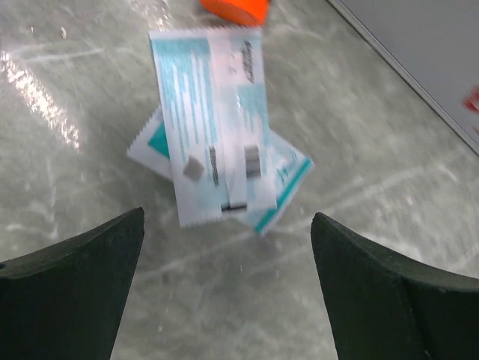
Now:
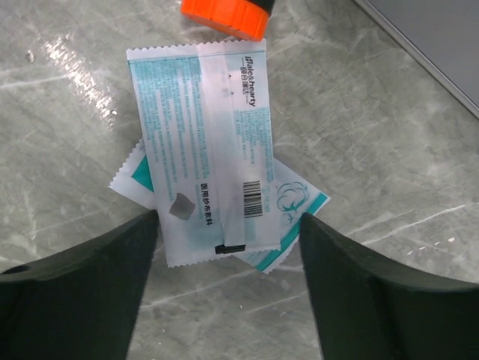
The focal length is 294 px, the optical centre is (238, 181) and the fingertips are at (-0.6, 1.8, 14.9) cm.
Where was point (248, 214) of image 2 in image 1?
[249, 176]
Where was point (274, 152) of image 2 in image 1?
[269, 123]
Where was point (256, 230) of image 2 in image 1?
[256, 191]
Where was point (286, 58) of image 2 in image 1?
[277, 44]
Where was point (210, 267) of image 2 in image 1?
[214, 230]
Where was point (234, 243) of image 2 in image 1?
[238, 203]
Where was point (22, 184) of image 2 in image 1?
[45, 152]
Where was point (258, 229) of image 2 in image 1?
[258, 190]
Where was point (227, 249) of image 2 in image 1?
[232, 209]
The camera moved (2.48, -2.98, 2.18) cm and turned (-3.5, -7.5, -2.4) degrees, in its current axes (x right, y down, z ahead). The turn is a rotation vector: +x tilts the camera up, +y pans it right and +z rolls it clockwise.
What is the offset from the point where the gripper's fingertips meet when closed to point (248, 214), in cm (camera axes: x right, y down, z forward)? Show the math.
Same point in image 1: (249, 176)
Lens distortion: small
Corrected for the turn = (249, 176) rotated by (3.5, 7.5, 2.4) degrees = (289, 159)
Shift in y = 159 − 214 = -55 px
Pixels from centre = 159 − 181 = -22 px
Depth = (focal length × move down − pixels from centre × move ahead) ÷ shift = (294 × (-2.98) − (-22) × 2.18) ÷ (-55) = (-876.12 − (-47.96)) ÷ (-55) = -828.16 ÷ (-55) = 15.1 cm
Right of the camera = (x − centre x) × depth ÷ focal length = (248 − 238) × 15.1 ÷ 294 = 0.5 cm
Down from the camera = (y − centre y) × depth ÷ focal length = (214 − 181) × 15.1 ÷ 294 = 1.7 cm
From the fingertips = (right, down, depth) − fingertips = (0.5, 1.7, 15.1) − (-0.6, 1.8, 14.9) = (1.1, -0.1, 0.2) cm
Between the fingers? yes
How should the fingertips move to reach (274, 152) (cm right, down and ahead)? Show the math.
Same point in image 1: (269, 123)
Lens distortion: small
Corrected for the turn = (269, 123) rotated by (3.5, 7.5, 2.4) degrees = (312, 105)
Shift in y = 105 − 152 = -47 px
Pixels from centre = 105 − 181 = -76 px
Depth = (focal length × move down − pixels from centre × move ahead) ÷ shift = (294 × (-2.98) − (-76) × 2.18) ÷ (-47) = (-876.12 − (-165.68)) ÷ (-47) = -710.44 ÷ (-47) = 15.1 cm
Right of the camera = (x − centre x) × depth ÷ focal length = (274 − 238) × 15.1 ÷ 294 = 1.8 cm
Down from the camera = (y − centre y) × depth ÷ focal length = (152 − 181) × 15.1 ÷ 294 = -1.5 cm
From the fingertips = (right, down, depth) − fingertips = (1.8, -1.5, 15.1) − (-0.6, 1.8, 14.9) = (2.4, -3.3, 0.2) cm
Between the fingers? no
